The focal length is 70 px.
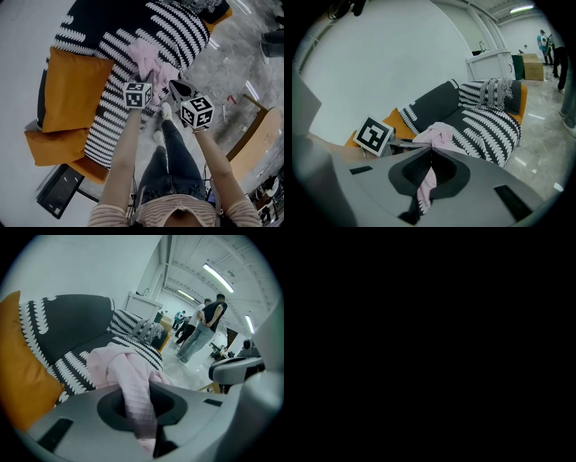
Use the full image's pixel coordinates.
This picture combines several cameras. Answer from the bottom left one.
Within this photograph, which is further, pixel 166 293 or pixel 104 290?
pixel 166 293

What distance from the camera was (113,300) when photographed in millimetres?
494

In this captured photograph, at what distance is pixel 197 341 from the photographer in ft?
3.247

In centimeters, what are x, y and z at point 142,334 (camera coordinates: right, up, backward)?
(0.9, 12.0, -56.5)

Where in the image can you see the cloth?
(123, 364)

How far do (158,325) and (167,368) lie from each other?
2.434ft

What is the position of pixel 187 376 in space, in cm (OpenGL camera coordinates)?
(80.5, -50.9, -100.2)

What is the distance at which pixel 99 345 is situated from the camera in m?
0.378

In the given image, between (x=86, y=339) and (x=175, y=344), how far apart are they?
229.1 centimetres

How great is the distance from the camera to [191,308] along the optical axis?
132.37 inches

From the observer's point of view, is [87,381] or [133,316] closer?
[87,381]

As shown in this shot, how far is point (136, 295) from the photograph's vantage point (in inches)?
29.80

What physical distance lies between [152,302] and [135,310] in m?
0.268

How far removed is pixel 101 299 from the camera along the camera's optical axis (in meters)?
0.382

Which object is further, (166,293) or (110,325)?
(166,293)

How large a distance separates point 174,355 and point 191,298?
4.375m

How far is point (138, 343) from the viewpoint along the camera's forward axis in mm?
527

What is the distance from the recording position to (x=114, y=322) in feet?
1.800
